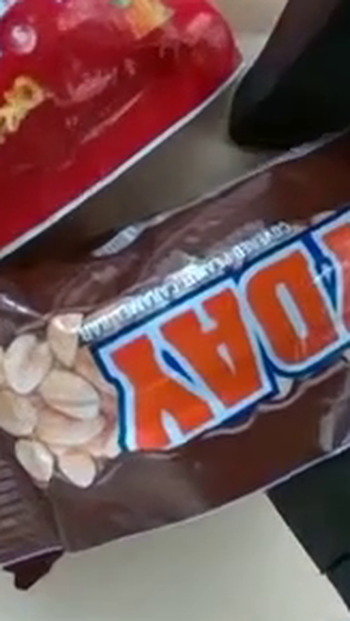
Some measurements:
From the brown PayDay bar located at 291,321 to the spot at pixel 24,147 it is 34 millimetres.
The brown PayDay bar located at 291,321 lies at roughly 78 millimetres from the camera.
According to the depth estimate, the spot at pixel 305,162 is 84 millimetres from the camera.
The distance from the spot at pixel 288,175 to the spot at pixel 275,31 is 20 millimetres.
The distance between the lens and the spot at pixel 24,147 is 68 millimetres.
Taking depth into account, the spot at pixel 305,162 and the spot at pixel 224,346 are 25 millimetres apart.
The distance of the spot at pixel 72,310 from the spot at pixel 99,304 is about 3 millimetres.
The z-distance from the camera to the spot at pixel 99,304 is 71 millimetres.
